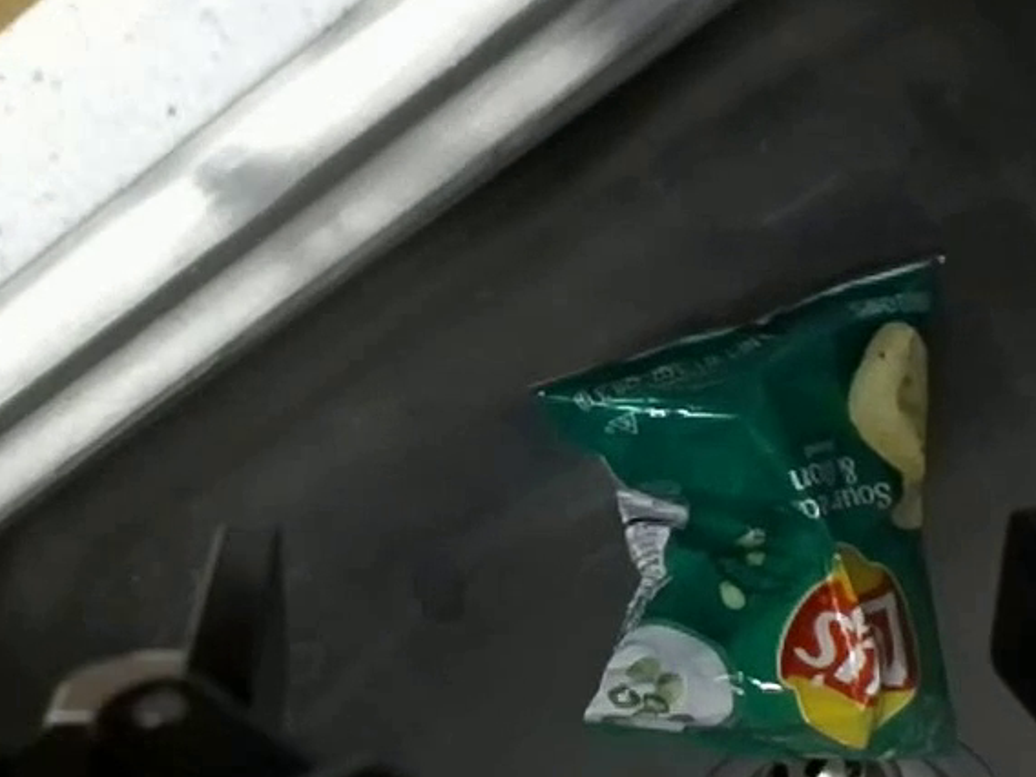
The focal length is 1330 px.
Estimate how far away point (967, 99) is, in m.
0.377
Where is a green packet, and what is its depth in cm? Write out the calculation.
Location: (754, 427)
Edges: (737, 326), (751, 747)
Apparent size = sqrt((751 - 737)**2 + (747 - 326)**2) = 421 px
Actual size ~ 11.6 cm
Distance = focal length * actual size / apparent size = 1330 * 11.6 / 421 = 36.6 cm
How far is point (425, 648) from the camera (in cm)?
45.1
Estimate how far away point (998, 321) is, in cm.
39.9
